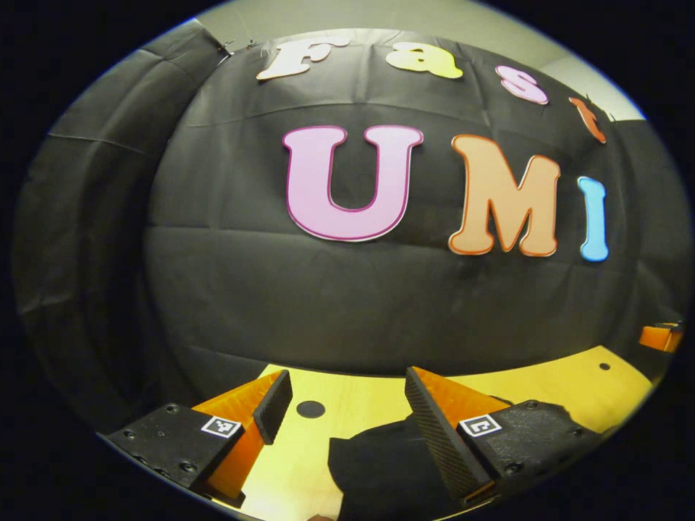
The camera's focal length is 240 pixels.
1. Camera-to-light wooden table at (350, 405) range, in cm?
33.2 cm
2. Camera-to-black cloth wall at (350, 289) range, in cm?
46.7 cm
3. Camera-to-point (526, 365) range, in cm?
44.7 cm
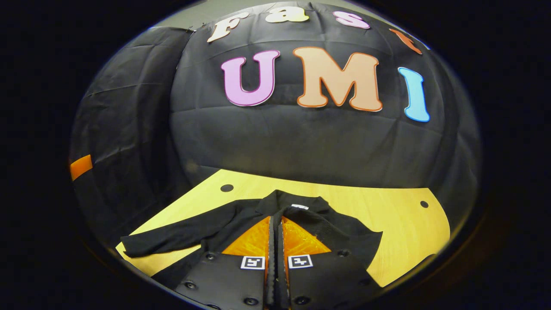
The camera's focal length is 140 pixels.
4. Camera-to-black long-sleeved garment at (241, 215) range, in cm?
38.6 cm
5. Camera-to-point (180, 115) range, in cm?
66.2 cm
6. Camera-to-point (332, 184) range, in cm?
59.3 cm
